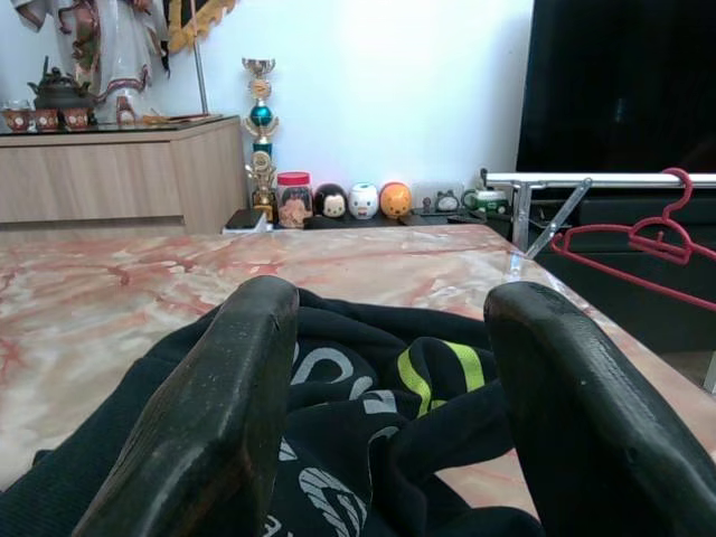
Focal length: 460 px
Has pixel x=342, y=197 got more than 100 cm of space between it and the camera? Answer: yes
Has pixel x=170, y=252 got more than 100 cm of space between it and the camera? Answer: no
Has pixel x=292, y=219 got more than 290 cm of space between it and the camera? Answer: no
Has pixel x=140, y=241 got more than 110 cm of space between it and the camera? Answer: no
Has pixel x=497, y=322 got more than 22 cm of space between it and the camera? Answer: no
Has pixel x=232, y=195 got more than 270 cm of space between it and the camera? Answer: no
